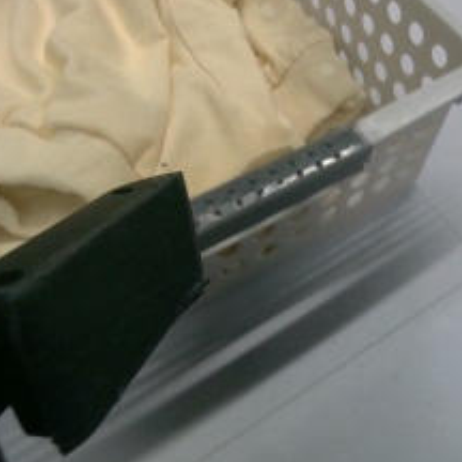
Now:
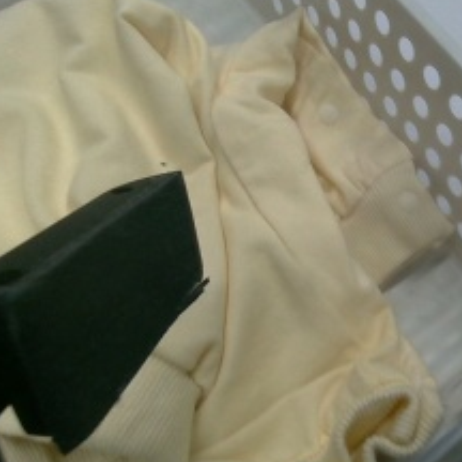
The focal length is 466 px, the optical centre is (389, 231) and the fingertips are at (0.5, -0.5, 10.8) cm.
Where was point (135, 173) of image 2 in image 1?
[101, 35]
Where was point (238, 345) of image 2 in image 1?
[174, 151]
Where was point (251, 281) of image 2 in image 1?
[189, 108]
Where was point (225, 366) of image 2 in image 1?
[162, 164]
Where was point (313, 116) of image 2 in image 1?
[255, 13]
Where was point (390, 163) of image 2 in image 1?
[313, 40]
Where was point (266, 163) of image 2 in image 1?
[210, 35]
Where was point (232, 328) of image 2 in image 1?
[170, 137]
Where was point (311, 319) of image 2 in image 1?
[237, 140]
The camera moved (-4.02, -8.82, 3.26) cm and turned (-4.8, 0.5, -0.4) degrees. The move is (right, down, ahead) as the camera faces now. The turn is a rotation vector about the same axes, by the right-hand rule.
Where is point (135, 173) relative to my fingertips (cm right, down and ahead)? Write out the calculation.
Same point in image 1: (101, 35)
Lens distortion: small
With the camera's turn undone = (101, 35) rotated by (4.8, -0.5, 0.4) degrees = (85, -16)
Shift in y = -16 - 173 = -189 px
Pixels from centre = -16 - 231 = -247 px
Depth = (focal length × move down - pixels from centre × move ahead) / shift = (466 × (-8.82) - (-247) × 3.26) / (-189) = (-4110.12 - (-805.22)) / (-189) = -3304.9 / (-189) = 17.5 cm
Right of the camera = (x - centre x) × depth / focal length = (135 - 389) × 17.5 / 466 = -9.5 cm
Down from the camera = (y - centre y) × depth / focal length = (173 - 231) × 17.5 / 466 = -2.2 cm
Offset = (right, down, depth) - fingertips = (-9.5, -2.2, 17.5) - (0.5, -0.5, 10.8) = (-10.0, -1.7, 6.7) cm
Between the fingers? no
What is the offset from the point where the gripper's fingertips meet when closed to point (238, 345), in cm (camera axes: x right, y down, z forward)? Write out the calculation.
Same point in image 1: (174, 151)
Lens distortion: small
With the camera's turn undone = (174, 151) rotated by (4.8, -0.5, 0.4) degrees = (166, 108)
Shift in y = 108 - 345 = -237 px
Pixels from centre = 108 - 231 = -123 px
Depth = (focal length × move down - pixels from centre × move ahead) / shift = (466 × (-8.82) - (-123) × 3.26) / (-237) = (-4110.12 - (-400.98)) / (-237) = -3709.14 / (-237) = 15.7 cm
Right of the camera = (x - centre x) × depth / focal length = (238 - 389) × 15.7 / 466 = -5.1 cm
Down from the camera = (y - centre y) × depth / focal length = (345 - 231) × 15.7 / 466 = 3.8 cm
Offset = (right, down, depth) - fingertips = (-5.1, 3.8, 15.7) - (0.5, -0.5, 10.8) = (-5.6, 4.3, 4.9) cm
Between the fingers? no
